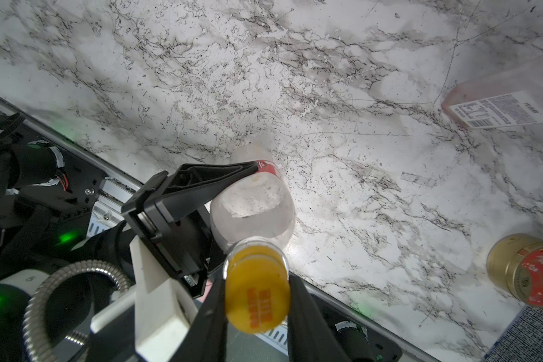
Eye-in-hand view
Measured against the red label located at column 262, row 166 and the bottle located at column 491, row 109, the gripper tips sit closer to the red label.
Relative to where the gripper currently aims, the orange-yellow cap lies 0.3 centimeters left and 1.8 centimeters up.
